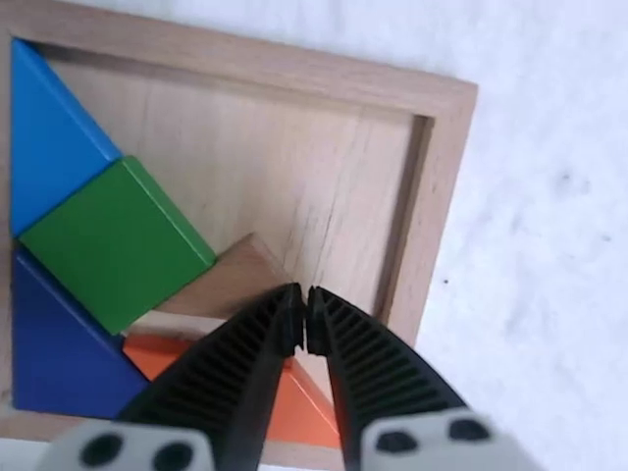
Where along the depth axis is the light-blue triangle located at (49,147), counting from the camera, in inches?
4.1 in
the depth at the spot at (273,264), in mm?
122 mm
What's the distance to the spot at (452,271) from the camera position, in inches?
5.1 in
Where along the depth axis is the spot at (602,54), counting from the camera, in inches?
4.6 in
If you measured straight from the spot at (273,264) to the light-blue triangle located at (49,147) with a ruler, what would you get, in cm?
6.1 cm
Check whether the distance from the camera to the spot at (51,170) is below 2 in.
no
